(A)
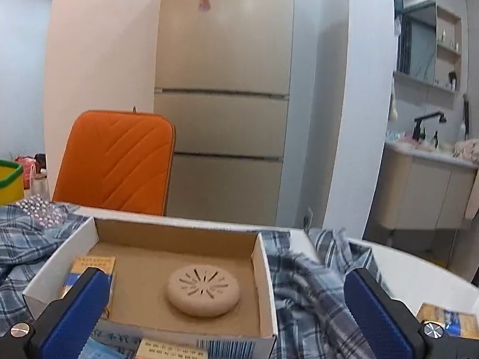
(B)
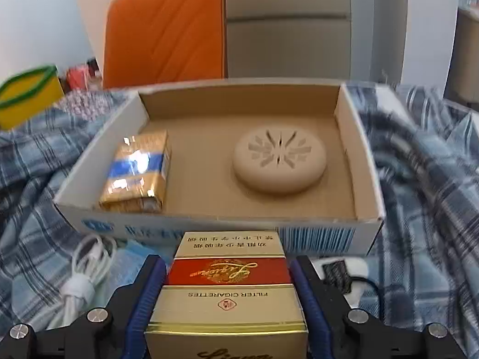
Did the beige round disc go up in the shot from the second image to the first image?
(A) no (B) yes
A
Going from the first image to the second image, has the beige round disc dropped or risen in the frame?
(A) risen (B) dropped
A
